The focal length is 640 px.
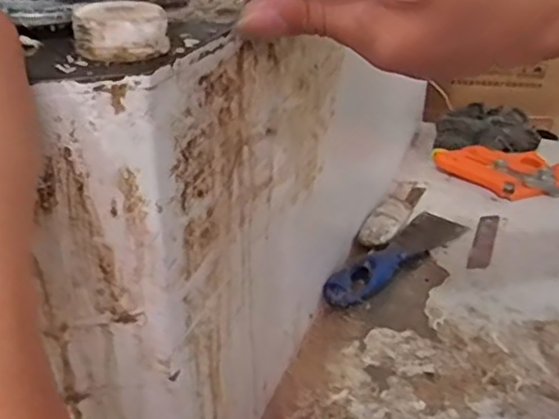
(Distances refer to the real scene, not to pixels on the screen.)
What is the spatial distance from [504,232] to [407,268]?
0.120 metres

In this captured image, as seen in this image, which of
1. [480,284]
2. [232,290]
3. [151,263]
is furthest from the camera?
[480,284]

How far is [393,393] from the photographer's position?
41.6 cm

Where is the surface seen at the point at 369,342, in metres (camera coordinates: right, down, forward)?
(0.064, 0.095, 0.459)

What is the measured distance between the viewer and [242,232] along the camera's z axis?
0.302 metres

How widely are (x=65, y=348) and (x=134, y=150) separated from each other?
0.267ft

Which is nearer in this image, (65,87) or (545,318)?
(65,87)

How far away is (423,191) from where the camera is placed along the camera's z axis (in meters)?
0.657

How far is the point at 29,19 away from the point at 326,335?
31.2 cm

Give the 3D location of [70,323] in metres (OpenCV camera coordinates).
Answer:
(-0.075, 0.041, 0.233)

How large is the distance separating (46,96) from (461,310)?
380 millimetres

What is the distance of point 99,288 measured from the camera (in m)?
0.229

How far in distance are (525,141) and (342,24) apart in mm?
559

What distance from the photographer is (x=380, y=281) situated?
508 mm

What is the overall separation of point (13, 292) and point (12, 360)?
1.5 centimetres

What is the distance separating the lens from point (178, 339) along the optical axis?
25.5 cm

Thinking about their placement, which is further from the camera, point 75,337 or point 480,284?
point 480,284

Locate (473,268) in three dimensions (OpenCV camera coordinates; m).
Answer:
(0.163, 0.049, 0.541)

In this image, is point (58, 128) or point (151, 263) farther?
point (151, 263)

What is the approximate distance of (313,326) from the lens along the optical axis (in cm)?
47.0

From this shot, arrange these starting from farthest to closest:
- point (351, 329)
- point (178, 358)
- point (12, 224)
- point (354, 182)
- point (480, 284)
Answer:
point (354, 182) > point (480, 284) > point (351, 329) > point (178, 358) > point (12, 224)

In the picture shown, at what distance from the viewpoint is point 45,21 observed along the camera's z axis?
22.4 cm

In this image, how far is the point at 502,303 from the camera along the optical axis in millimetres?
499
